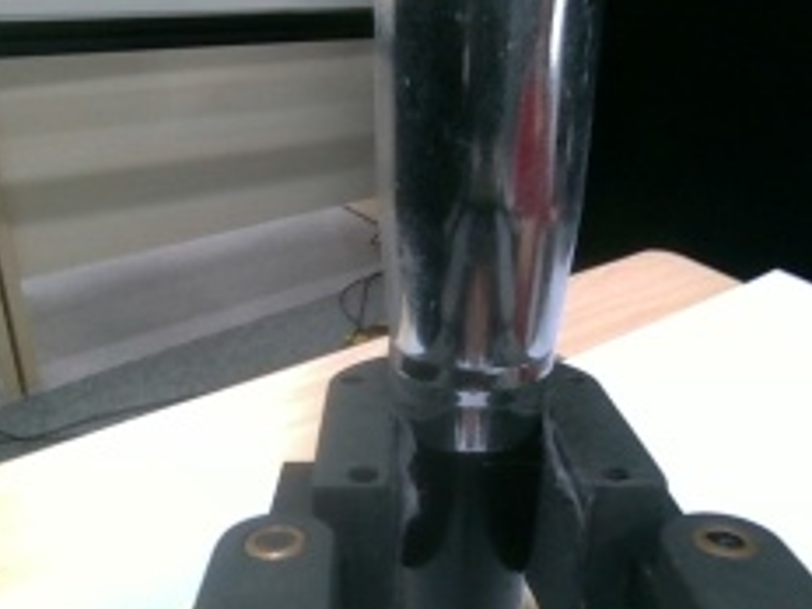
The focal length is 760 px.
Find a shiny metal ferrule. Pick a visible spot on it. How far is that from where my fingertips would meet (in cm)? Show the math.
Where the fingertips would meet: pixel (451, 424), depth ≈ 11.4 cm
Shiny metal ferrule: pixel (484, 15), depth ≈ 6.9 cm
Forward = object depth - fingertip depth = 6.9 - 11.4 = -4.5 cm
Right of the fingertips ≈ -0.1 cm
Down from the fingertips ≈ -4.0 cm
Distance = √(forward² + right² + down²) = √((-4.5)² + (-0.1)² + (-4.0)²) = 6.0 cm
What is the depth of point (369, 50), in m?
1.596
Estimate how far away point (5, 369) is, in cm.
141.3
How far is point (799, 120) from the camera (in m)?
1.034
